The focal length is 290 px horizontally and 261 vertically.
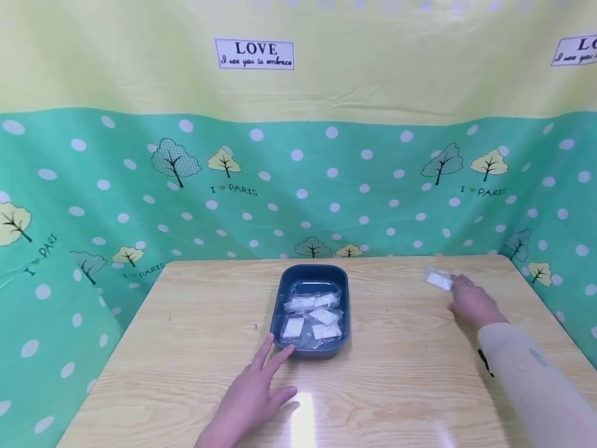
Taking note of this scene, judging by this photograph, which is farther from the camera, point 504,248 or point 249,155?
point 504,248

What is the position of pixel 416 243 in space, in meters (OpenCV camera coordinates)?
(0.340, 0.062, 0.807)

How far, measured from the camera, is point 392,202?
2.414 ft

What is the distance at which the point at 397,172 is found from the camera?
66.7cm

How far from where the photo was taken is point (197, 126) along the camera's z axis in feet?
2.018

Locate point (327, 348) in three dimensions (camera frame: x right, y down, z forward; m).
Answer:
(0.062, 0.292, 0.610)

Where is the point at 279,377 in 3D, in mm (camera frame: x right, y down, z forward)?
(-37, 339, 582)

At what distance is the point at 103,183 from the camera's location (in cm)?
68.4

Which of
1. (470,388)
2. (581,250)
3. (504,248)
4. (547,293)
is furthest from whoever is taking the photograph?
(504,248)

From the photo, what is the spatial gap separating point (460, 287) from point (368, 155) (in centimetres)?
39.2

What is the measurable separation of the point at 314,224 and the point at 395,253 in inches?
10.49

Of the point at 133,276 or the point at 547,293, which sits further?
the point at 133,276

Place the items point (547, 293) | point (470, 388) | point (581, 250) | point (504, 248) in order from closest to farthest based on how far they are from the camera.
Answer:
point (470, 388)
point (581, 250)
point (547, 293)
point (504, 248)

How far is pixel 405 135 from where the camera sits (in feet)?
1.968

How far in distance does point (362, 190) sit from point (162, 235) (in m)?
0.551

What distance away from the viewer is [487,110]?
561mm

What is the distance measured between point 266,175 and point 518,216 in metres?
0.672

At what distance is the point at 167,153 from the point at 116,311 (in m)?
0.547

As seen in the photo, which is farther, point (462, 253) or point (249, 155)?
point (462, 253)

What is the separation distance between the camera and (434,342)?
0.604m

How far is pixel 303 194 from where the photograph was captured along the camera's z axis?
2.262ft

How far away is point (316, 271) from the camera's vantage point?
2.383 feet

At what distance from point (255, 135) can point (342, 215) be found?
11.77 inches
